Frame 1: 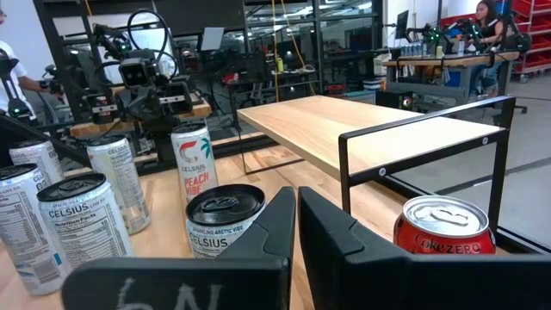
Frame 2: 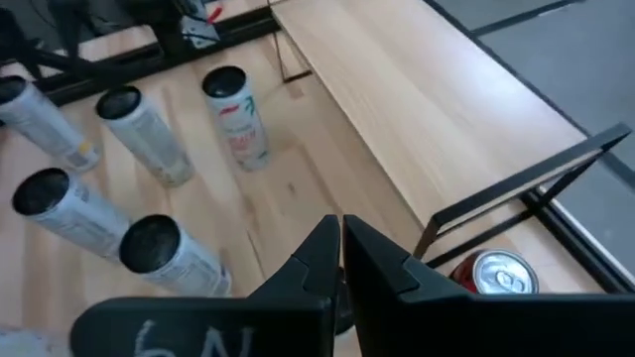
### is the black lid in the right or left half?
Left.

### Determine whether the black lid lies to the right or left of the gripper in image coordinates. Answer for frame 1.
Left.

